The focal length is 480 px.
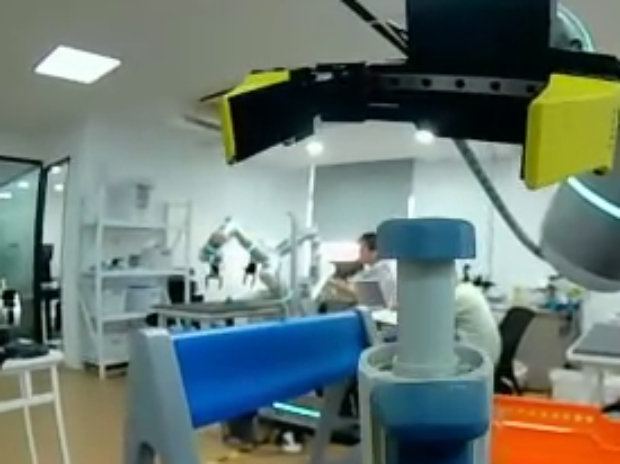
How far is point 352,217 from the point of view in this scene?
20.475 feet

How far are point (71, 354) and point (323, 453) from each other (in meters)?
4.760

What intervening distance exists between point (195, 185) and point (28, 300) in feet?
8.304

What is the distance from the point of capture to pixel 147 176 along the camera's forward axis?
16.748 feet

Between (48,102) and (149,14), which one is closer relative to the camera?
(149,14)

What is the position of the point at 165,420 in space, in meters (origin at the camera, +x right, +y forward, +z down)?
(-0.100, 0.290, 0.118)

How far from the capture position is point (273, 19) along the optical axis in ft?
9.528

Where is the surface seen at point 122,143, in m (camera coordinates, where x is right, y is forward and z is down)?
(-2.052, 4.870, -0.997)

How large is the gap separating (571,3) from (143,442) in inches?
114.39

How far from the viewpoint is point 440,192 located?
222.51 inches

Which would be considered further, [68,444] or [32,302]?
[32,302]

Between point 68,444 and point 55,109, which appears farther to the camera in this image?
point 55,109

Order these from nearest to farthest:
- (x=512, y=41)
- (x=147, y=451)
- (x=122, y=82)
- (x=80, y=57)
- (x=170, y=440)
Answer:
(x=512, y=41)
(x=170, y=440)
(x=147, y=451)
(x=80, y=57)
(x=122, y=82)

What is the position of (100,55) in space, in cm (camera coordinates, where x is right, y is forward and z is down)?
(-167.0, 328.5, -138.5)

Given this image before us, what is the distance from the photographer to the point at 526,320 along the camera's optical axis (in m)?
2.550

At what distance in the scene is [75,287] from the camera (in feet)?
14.795

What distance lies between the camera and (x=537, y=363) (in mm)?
3674

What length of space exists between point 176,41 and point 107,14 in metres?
0.608

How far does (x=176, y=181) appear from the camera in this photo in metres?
5.405

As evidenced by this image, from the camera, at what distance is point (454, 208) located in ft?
18.217

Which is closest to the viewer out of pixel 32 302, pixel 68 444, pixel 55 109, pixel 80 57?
pixel 68 444

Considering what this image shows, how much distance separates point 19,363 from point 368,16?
2565 mm

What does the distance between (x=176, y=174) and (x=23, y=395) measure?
4118 millimetres
